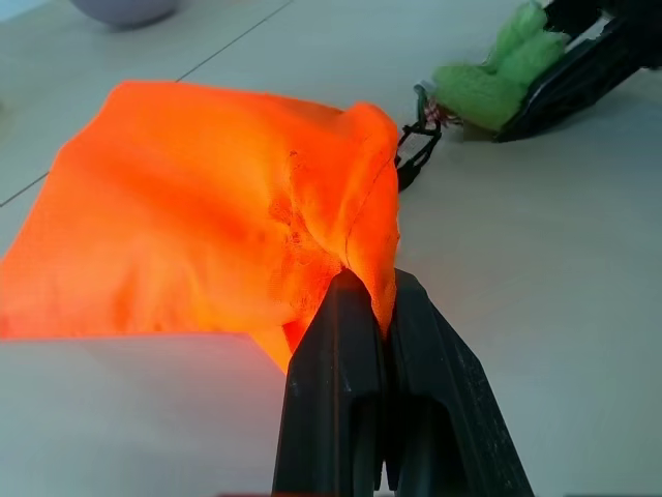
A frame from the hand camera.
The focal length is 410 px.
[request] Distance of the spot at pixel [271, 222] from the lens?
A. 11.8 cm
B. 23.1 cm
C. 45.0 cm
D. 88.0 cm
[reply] A
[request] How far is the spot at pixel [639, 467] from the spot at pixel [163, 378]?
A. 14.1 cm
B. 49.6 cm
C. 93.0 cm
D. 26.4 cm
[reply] A
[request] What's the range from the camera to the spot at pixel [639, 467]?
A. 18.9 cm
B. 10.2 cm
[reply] B
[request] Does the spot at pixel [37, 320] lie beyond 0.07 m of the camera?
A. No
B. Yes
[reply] B
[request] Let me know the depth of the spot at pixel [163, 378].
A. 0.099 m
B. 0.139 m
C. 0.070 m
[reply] B
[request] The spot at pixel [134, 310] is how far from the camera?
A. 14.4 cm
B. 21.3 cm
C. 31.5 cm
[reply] A
